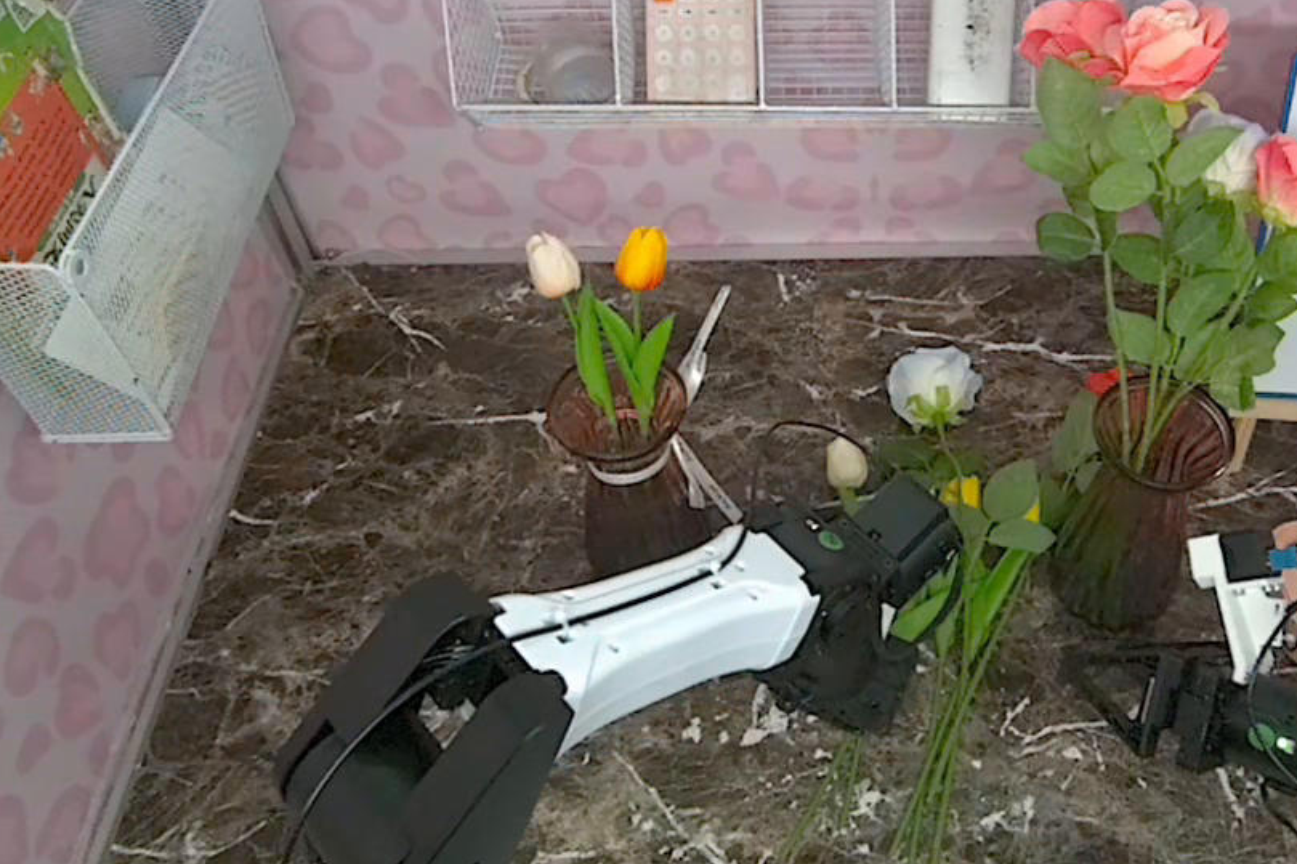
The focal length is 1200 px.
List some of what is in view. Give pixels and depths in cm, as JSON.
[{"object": "pink artificial tulip", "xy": [552, 263], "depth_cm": 81.9}, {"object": "orange artificial tulip", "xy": [619, 364], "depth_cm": 86.3}]
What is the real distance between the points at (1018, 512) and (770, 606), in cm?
44.0
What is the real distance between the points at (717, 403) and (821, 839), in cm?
40.8
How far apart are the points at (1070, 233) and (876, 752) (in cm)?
41.1
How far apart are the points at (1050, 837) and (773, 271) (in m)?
0.600
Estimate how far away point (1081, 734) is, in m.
0.908
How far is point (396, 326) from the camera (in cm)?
118.2
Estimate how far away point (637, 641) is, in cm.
54.4
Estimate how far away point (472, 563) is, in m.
1.014
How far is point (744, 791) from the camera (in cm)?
88.6
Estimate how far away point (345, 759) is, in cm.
44.4
